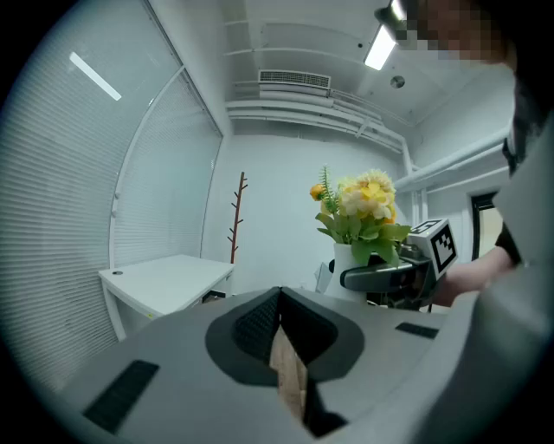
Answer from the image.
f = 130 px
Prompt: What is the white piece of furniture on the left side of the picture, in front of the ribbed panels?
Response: A white table

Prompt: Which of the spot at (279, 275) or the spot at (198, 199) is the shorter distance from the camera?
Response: spot at (198, 199)

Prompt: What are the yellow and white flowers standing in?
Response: A white vase

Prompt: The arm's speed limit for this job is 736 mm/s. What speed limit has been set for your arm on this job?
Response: The arm's speed limit is 736 mm/s.

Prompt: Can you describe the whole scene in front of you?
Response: You are looking into a pale room with ribbed translucent panels on the left and pipes and a vent near the ceiling. A white table and a brown branching stand are towards the back, and a vase of yellow and white flowers is to the right of centre. On the right, a person's arm is by a dark device with a black and white marker on it.

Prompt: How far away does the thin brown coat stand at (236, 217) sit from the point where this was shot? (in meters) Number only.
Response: 1.31

